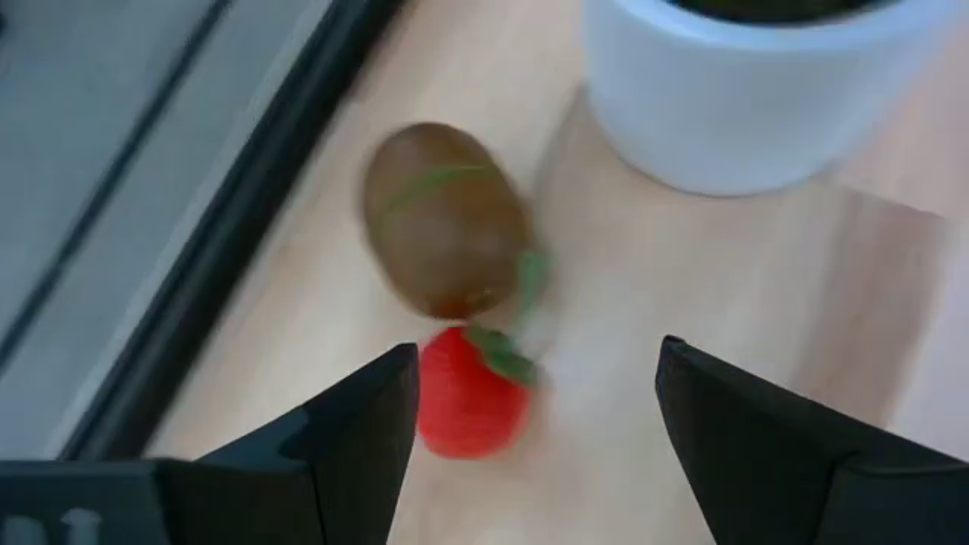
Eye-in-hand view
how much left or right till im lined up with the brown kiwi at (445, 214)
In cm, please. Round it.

left 2 cm

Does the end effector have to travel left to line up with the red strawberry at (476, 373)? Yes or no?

yes

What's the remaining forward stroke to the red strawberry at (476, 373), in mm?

26 mm

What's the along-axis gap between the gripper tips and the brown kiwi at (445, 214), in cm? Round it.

4 cm

